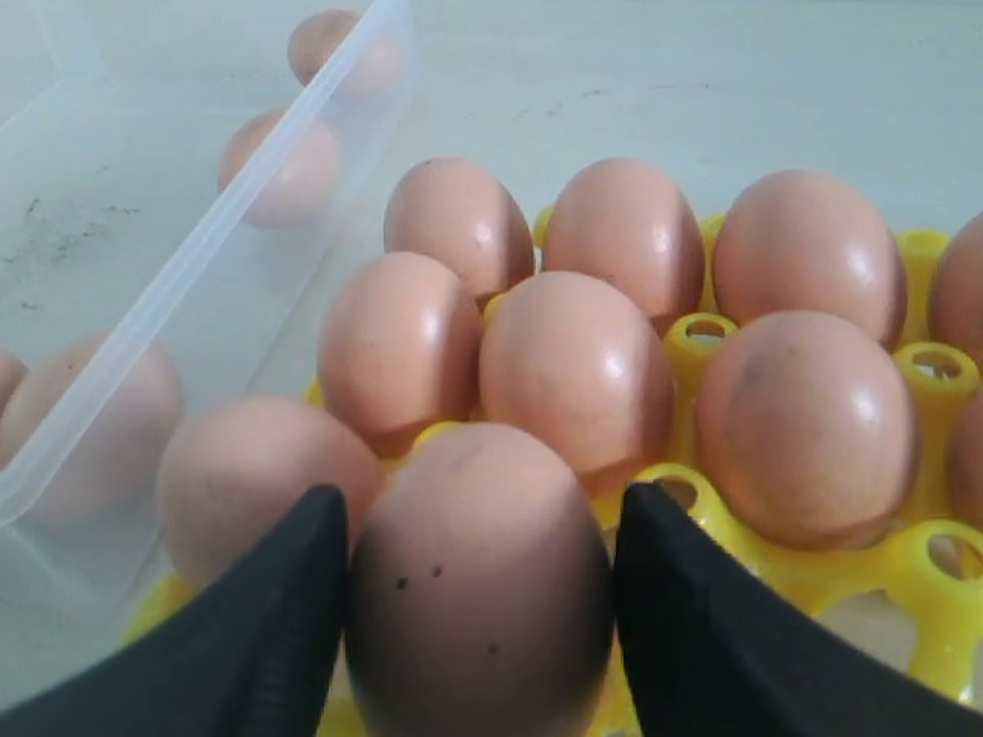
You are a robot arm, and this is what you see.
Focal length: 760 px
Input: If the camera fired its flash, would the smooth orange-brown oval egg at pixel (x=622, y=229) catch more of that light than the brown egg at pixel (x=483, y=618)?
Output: no
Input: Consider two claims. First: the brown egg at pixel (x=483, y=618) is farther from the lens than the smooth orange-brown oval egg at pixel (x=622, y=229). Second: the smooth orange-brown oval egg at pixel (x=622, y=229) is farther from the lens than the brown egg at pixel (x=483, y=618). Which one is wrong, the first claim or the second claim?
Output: the first claim
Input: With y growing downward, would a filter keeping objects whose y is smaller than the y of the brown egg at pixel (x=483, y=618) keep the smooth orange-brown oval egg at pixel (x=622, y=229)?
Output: yes
